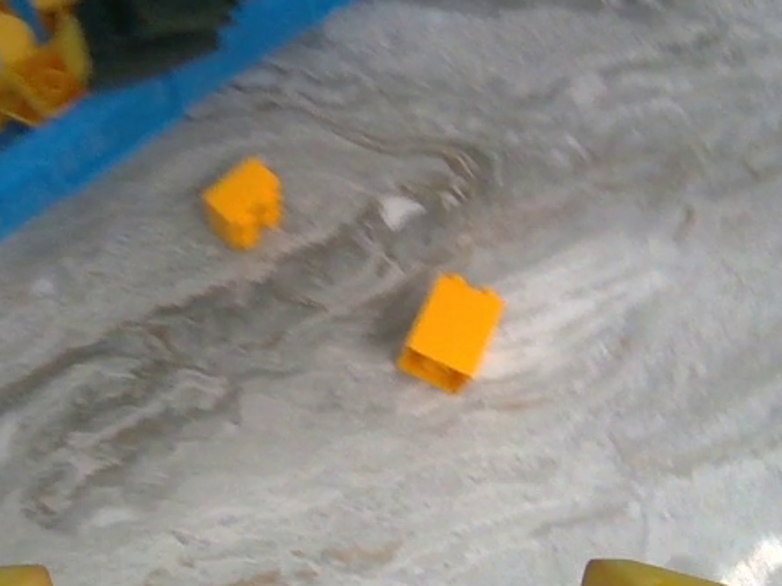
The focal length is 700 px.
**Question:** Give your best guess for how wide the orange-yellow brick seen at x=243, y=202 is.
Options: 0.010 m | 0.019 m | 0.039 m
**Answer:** 0.039 m

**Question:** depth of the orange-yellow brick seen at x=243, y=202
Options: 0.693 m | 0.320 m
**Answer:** 0.320 m

